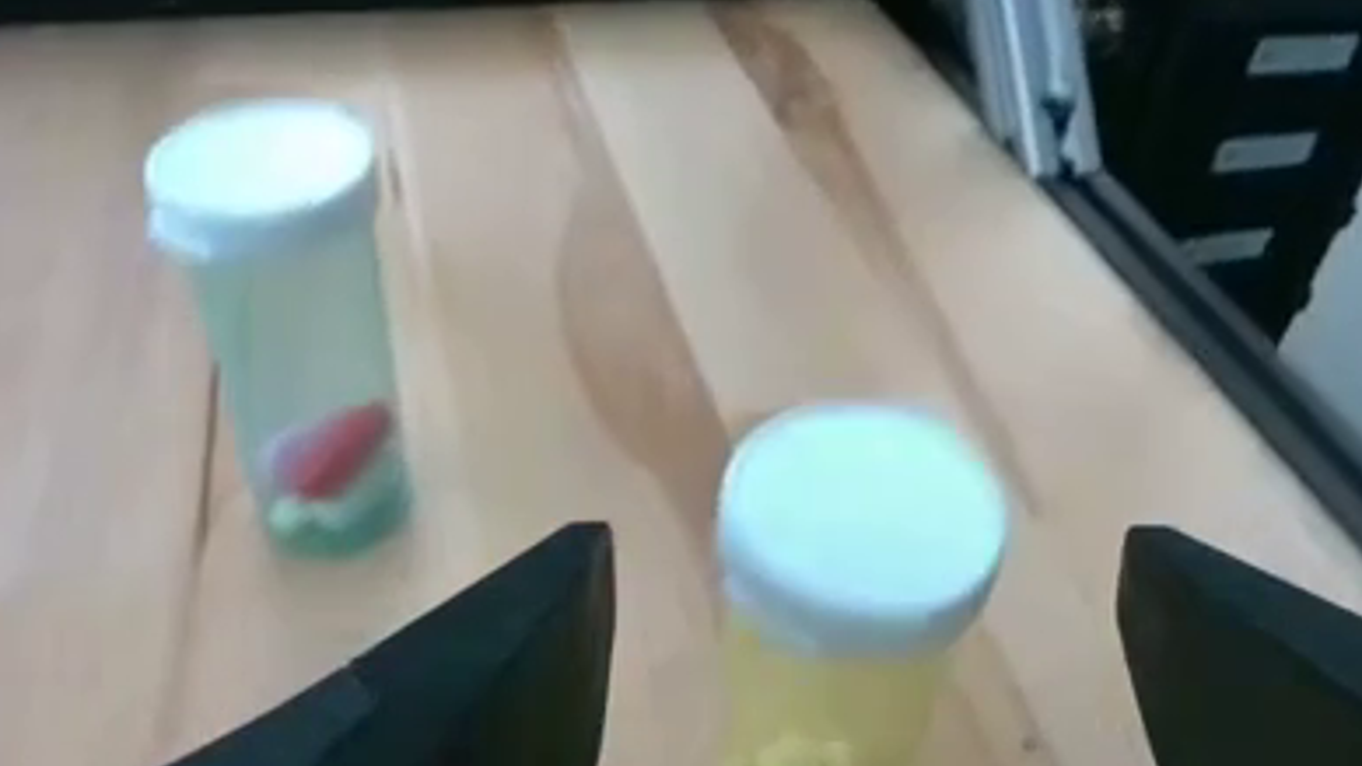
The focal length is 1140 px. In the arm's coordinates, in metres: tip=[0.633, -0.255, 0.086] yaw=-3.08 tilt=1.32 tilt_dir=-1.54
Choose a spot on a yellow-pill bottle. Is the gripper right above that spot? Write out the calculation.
Yellow-pill bottle: pixel (849, 652)
Spot straight below the gripper: (874, 571)
Gap right in the image ≈ -0.004 m
Gap up in the image ≈ -0.012 m
Image right, in the arm's axes = (cos(yaw), sin(yaw)) = (cos(-3.08), sin(-3.08)) = (-0.998, -0.062)
Image up, in the arm's axes = (-sin(yaw), cos(yaw)) = (0.062, -0.998)
Move = gap right * image right + gap up * image up = -0.004 * (-0.998, -0.062) + (-0.012) * (0.062, -0.998) = (0.003, 0.012) m
Goal = tip + move = (0.633, -0.255) + (0.003, 0.012) = (0.636, -0.243) m
Length of the move = sqrt(0.003^2 + 0.012^2) = 0.012 m
Lined up (within 0.02 m)? 0.012 < 0.02, so yes
